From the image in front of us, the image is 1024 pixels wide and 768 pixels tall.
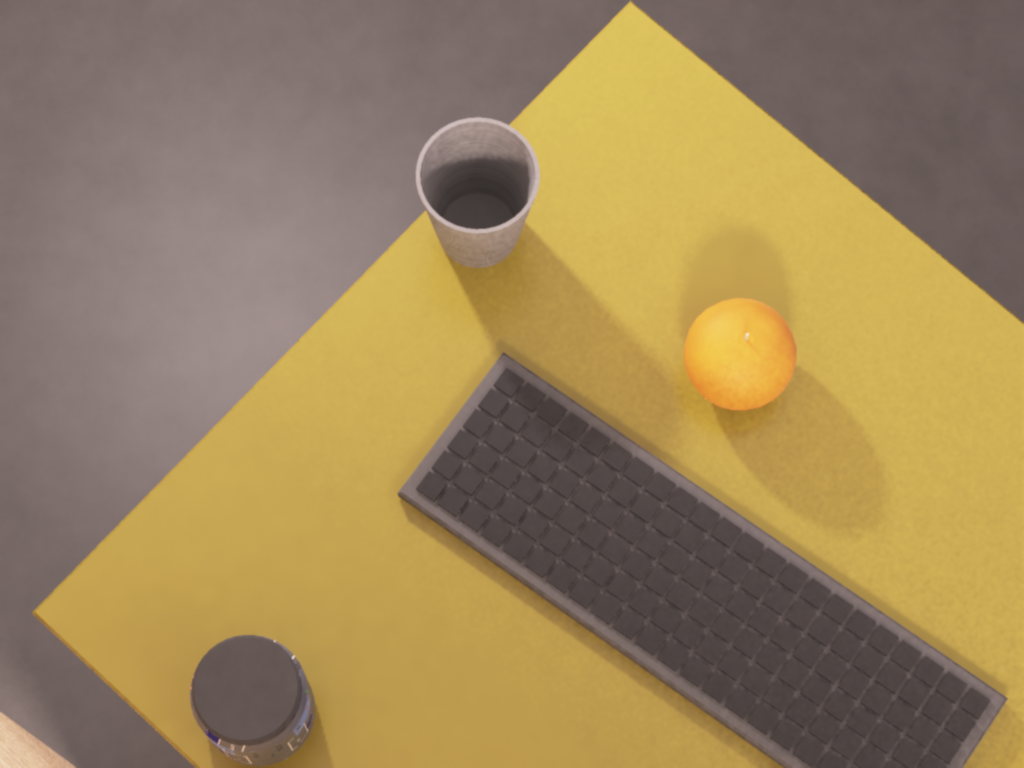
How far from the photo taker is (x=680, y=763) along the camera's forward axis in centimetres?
161.1

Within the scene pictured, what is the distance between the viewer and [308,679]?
1.62 metres

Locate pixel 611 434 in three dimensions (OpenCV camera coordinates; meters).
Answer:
(0.072, 0.036, 1.663)

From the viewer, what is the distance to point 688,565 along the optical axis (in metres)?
1.64

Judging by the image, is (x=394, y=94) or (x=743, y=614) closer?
(x=743, y=614)

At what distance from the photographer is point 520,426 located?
5.449ft

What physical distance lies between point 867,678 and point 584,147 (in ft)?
1.47

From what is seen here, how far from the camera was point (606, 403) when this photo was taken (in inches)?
66.30

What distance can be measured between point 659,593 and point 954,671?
213 mm

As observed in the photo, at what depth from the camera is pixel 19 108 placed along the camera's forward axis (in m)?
2.59

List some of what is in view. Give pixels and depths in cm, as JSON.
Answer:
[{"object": "jar", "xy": [253, 700], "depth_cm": 151.6}]

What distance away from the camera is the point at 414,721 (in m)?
1.62

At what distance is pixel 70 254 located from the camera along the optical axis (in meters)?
2.54

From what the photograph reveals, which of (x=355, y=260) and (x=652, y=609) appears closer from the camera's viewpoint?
(x=652, y=609)

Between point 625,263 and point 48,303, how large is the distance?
1.00 metres

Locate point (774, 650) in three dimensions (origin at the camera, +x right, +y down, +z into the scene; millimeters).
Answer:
(184, 187, 1617)

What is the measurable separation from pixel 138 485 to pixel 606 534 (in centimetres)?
95.2

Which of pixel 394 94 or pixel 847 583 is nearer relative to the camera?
pixel 847 583
